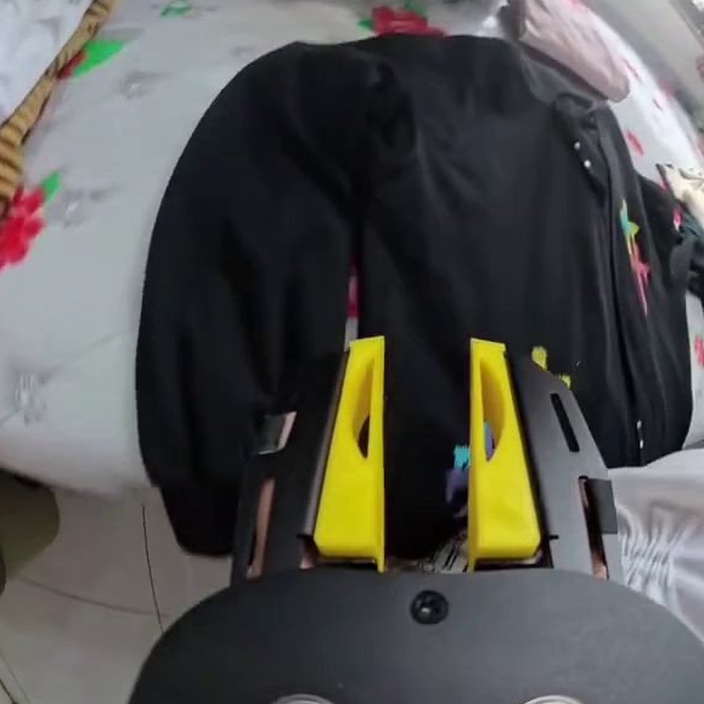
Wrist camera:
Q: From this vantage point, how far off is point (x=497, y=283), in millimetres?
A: 413 millimetres.
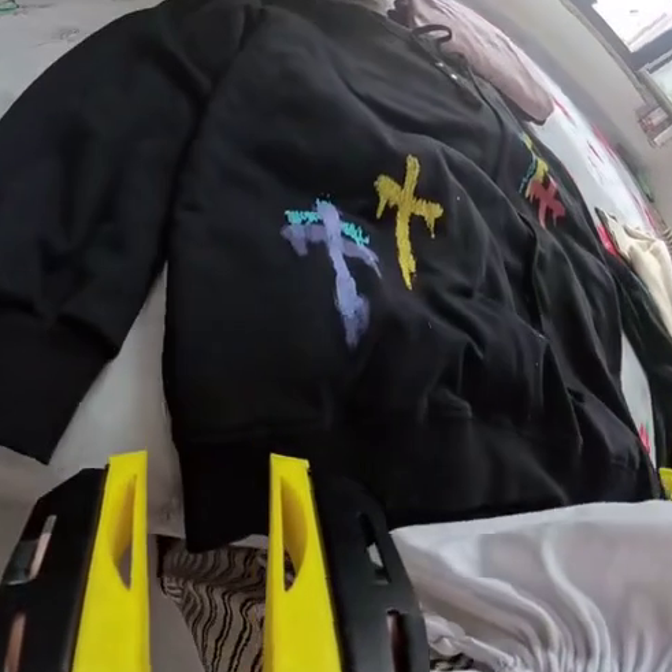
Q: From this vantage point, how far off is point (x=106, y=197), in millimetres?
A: 267 millimetres.
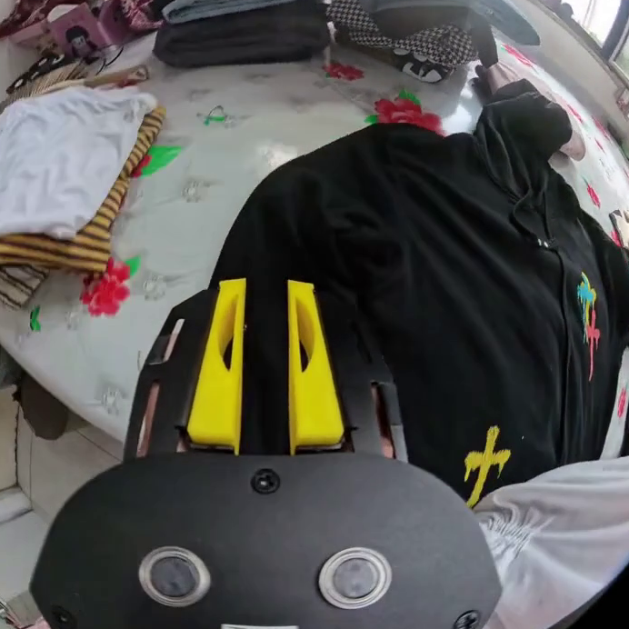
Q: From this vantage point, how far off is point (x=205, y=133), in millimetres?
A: 417 millimetres.
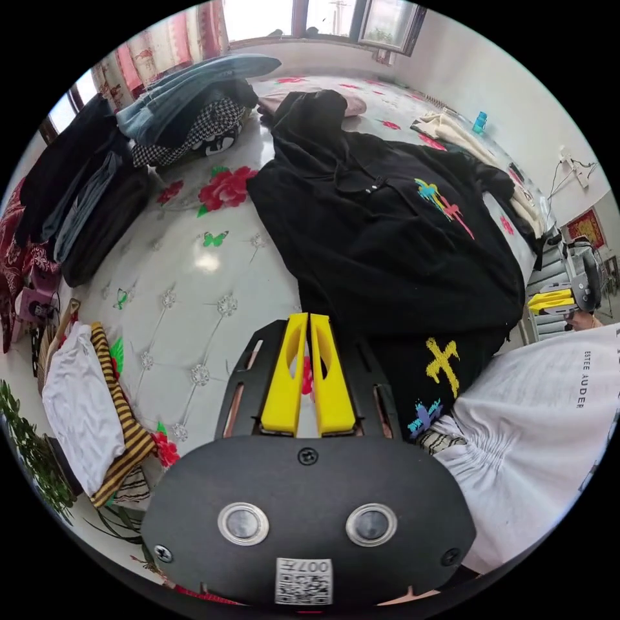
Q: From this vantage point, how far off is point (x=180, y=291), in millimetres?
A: 370 millimetres.
